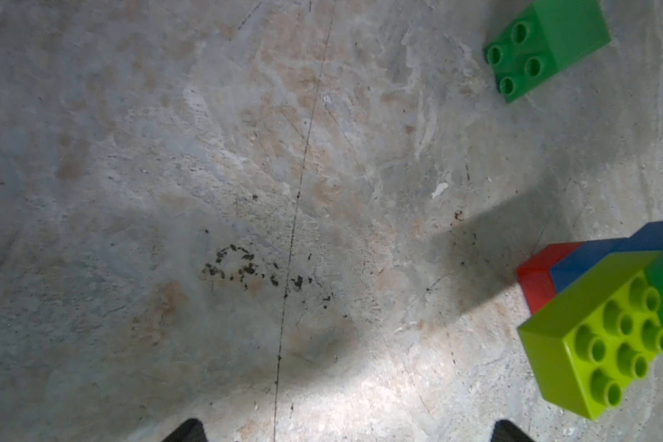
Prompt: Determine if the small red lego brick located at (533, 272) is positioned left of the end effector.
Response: no

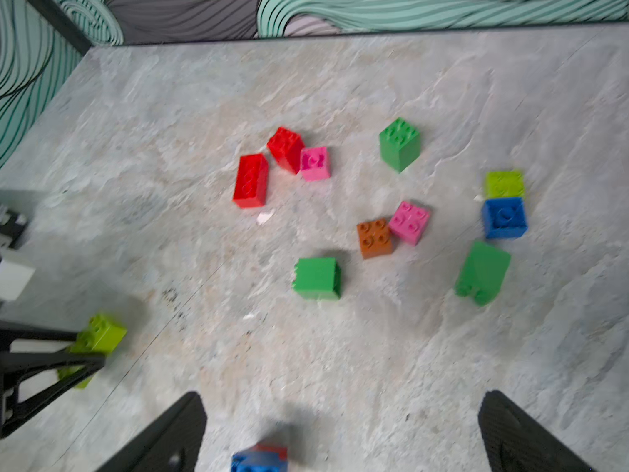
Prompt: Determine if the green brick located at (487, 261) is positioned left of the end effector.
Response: no

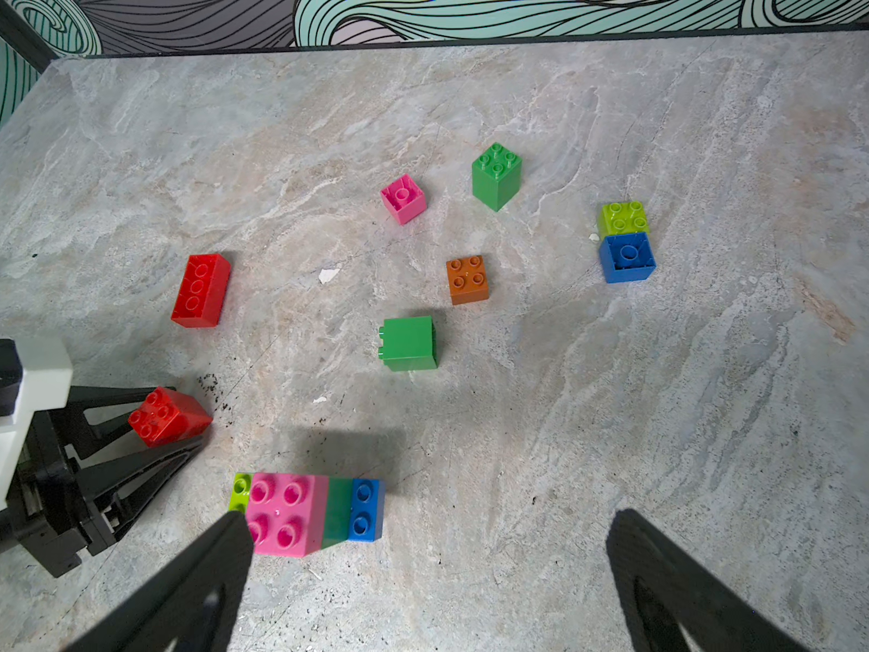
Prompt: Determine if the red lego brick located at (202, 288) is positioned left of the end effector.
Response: yes

